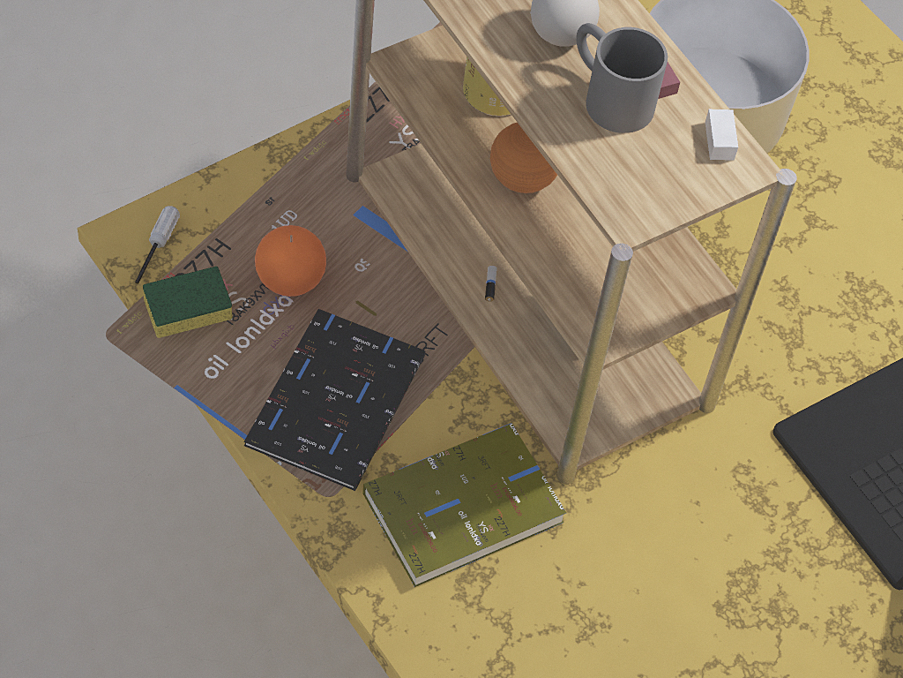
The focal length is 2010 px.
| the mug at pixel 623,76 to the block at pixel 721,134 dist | 0.1 meters. |
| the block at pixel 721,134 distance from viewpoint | 1.9 meters. |
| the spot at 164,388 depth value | 2.9 meters. |
